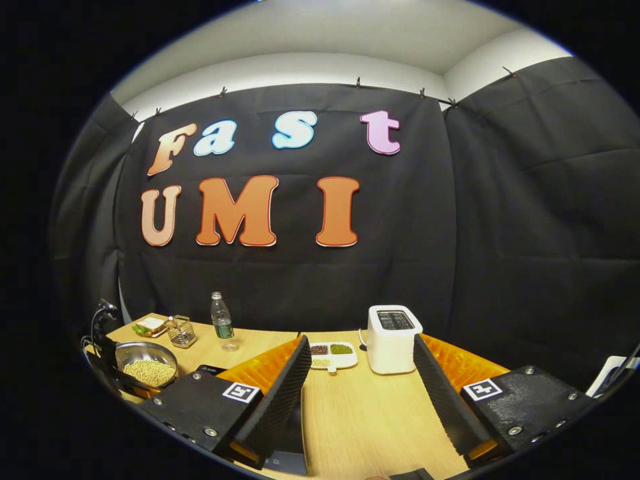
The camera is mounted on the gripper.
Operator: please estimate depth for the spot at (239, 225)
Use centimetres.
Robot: approximately 87.6 cm
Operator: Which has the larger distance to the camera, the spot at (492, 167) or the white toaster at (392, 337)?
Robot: the spot at (492, 167)
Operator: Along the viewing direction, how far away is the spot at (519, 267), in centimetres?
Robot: approximately 52.2 cm
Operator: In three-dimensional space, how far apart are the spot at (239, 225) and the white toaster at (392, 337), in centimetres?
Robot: approximately 75.6 cm
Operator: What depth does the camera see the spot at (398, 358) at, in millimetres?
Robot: approximately 422 mm
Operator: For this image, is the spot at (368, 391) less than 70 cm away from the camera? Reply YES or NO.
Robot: YES
